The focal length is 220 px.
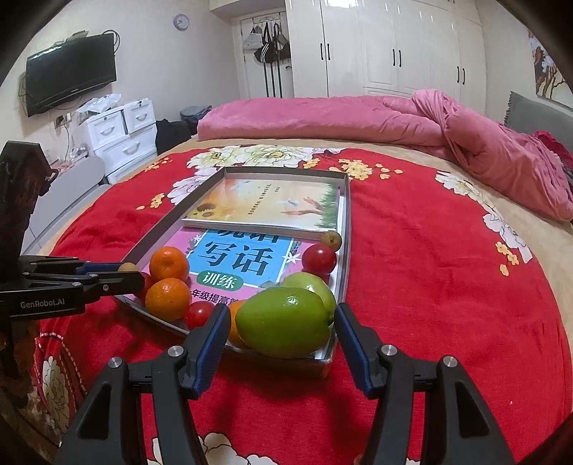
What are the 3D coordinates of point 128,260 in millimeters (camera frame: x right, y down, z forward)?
(-176, 11, 203)

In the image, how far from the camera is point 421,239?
0.229 m

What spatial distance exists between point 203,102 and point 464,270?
2.920m

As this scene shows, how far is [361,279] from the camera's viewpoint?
199mm

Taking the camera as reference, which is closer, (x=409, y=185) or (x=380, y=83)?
(x=409, y=185)

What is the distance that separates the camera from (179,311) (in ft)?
0.514

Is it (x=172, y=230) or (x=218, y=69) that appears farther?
(x=218, y=69)

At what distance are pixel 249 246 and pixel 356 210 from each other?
15.4 cm

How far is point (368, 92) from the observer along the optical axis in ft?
6.188

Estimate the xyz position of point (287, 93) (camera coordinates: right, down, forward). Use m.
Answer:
(0.050, -2.317, 2.647)

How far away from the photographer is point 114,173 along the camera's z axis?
101.4 centimetres

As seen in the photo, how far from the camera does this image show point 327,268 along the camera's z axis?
0.639ft

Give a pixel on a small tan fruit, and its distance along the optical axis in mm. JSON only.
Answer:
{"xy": [331, 239], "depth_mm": 221}

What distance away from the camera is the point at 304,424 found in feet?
0.364

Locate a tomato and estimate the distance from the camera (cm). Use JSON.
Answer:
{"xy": [319, 259], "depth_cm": 19.6}

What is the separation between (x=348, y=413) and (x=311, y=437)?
3.0 centimetres

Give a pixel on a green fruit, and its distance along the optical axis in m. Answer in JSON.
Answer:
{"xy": [285, 322], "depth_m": 0.109}

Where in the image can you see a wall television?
(72, 73)

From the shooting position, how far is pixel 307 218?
0.868 feet

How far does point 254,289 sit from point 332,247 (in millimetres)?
87

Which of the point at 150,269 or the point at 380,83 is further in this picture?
the point at 380,83
